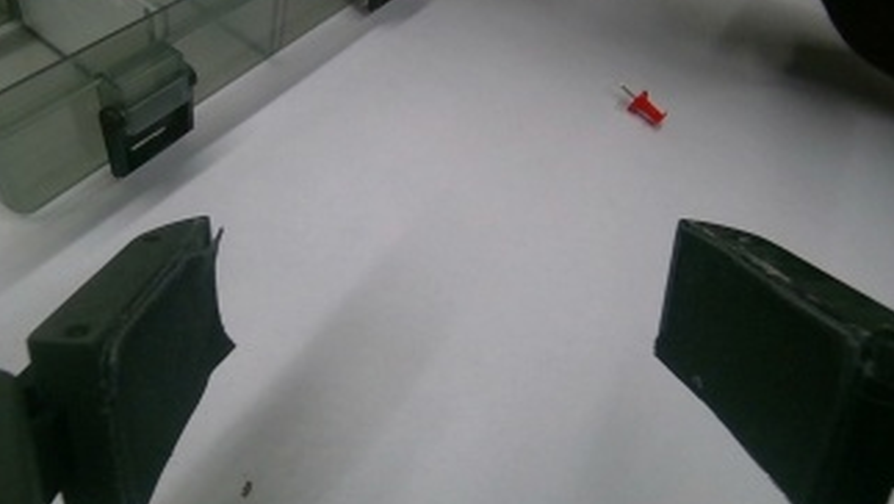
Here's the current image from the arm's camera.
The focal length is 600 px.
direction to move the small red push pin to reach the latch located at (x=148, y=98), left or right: left
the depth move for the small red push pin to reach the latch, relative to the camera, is closer
